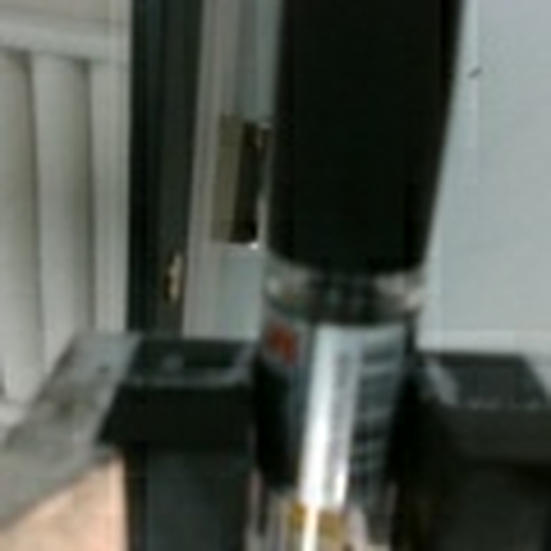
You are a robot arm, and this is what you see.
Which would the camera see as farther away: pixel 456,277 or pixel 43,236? pixel 456,277
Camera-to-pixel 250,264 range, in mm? approximately 247 millimetres
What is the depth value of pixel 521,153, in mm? approximately 224 millimetres
